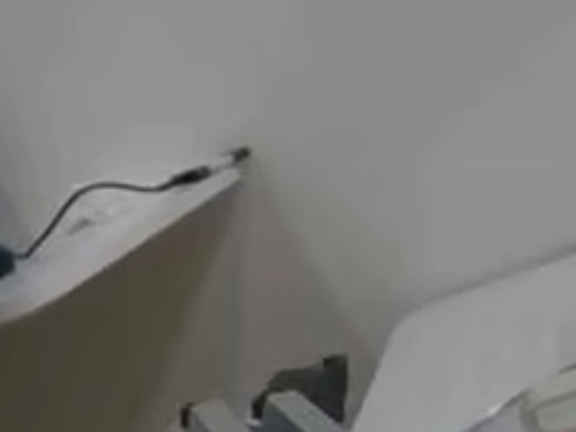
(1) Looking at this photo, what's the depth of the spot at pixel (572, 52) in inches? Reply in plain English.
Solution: Somewhere near 28.5 in.
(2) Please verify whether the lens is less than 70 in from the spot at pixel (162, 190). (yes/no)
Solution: Yes.
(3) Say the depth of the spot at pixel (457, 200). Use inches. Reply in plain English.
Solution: 31.3 in.
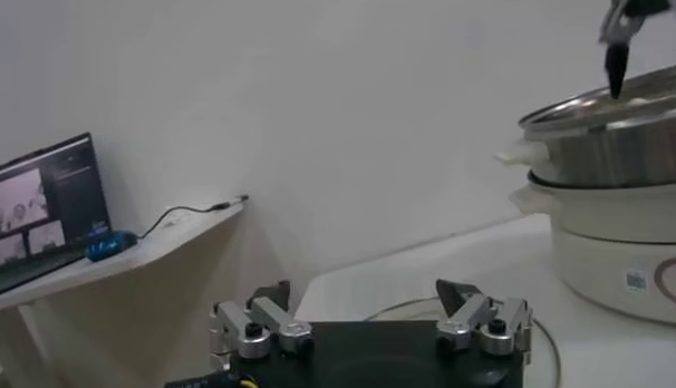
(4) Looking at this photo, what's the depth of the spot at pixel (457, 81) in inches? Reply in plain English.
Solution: Somewhere near 28.7 in.
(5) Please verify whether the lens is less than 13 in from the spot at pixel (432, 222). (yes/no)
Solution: No.
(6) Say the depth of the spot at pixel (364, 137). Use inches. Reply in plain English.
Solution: 30.2 in.
